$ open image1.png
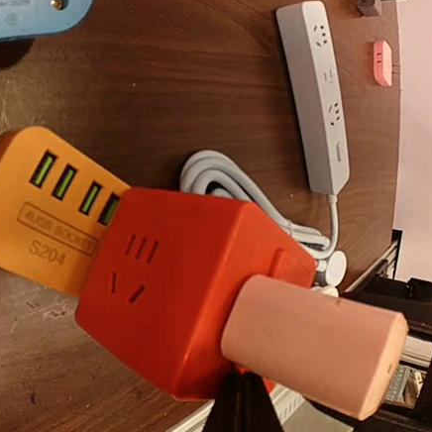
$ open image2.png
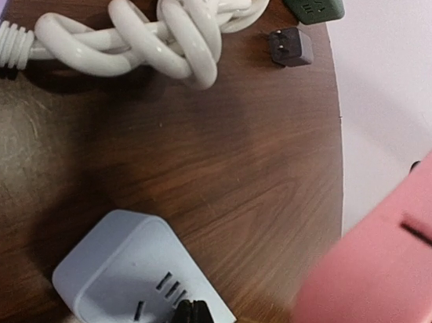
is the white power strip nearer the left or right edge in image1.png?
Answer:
Right.
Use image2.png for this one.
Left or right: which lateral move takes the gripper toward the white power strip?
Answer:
Left.
